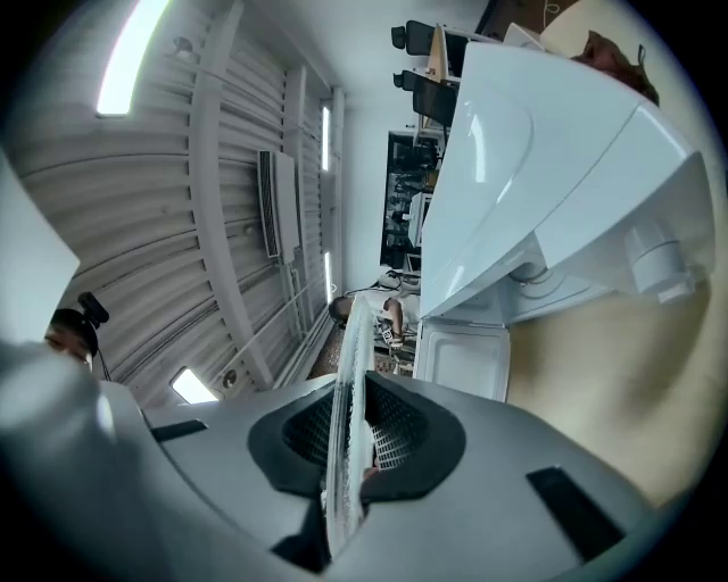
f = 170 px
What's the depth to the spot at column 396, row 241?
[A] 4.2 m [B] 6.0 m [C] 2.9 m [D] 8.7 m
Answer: [A] 4.2 m
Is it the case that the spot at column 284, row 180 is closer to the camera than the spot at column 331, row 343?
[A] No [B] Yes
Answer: [B] Yes
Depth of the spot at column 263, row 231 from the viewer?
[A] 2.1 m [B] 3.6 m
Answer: [A] 2.1 m
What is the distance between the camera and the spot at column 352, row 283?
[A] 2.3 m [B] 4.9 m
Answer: [B] 4.9 m
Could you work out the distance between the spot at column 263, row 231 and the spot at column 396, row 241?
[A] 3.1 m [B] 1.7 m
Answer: [A] 3.1 m
